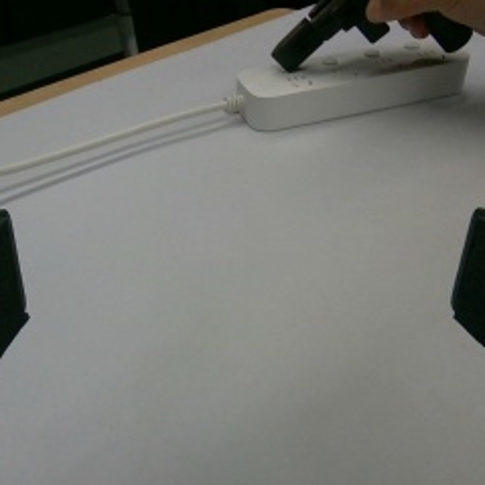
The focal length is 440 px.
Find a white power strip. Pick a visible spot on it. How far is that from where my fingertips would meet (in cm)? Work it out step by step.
Where the fingertips would meet: pixel (246, 268), depth ~ 11.2 cm
White power strip: pixel (370, 80), depth ~ 36.3 cm
Ahead = object depth - fingertip depth = 36.3 - 11.2 = 25.1 cm
Right of the fingertips ~ 12.7 cm
Down from the fingertips ~ -14.2 cm
Distance = sqrt(ahead**2 + right**2 + down**2) = sqrt(25.1**2 + 12.7**2 + (-14.2)**2) = 31.5 cm
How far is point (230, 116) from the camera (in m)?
0.404
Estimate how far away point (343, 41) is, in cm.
52.8
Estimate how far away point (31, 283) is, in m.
0.259
